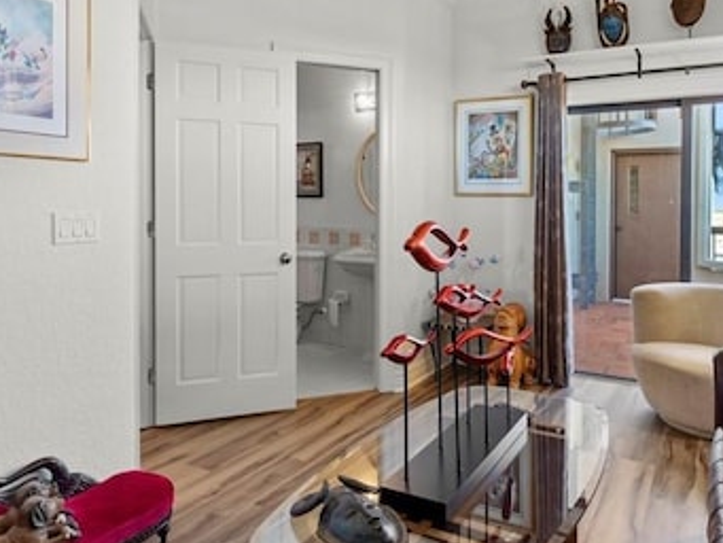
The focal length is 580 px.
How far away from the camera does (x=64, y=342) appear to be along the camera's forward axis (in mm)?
2346

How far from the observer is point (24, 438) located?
2.27 m

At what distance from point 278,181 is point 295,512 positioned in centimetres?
228

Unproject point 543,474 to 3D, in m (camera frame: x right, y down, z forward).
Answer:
(0.61, 0.66, 1.90)

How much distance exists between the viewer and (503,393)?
114 inches

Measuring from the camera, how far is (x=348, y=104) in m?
4.98

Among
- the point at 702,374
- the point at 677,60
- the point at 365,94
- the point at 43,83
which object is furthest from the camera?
the point at 365,94

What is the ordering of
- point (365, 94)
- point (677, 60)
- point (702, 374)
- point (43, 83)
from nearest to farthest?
point (43, 83), point (702, 374), point (677, 60), point (365, 94)

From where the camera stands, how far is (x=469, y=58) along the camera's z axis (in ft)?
14.0

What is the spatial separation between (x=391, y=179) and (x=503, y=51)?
135 cm

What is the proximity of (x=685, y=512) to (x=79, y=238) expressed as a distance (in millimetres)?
2625

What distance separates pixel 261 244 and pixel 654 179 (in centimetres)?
279

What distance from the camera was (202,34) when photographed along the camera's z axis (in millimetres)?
3431

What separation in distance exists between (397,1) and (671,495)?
10.7 feet

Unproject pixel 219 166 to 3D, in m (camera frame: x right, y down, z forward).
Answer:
(-0.80, -0.62, 3.47)

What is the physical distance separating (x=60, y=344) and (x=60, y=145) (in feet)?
2.42

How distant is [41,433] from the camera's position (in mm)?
2316

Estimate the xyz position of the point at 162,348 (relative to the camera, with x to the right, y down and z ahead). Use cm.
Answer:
(-108, 42, 344)

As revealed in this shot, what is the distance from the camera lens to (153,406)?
3.47 m

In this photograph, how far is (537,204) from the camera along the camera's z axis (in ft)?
12.8

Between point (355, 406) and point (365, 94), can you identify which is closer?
point (355, 406)

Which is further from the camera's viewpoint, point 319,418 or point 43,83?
point 319,418

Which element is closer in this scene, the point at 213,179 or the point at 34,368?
the point at 34,368
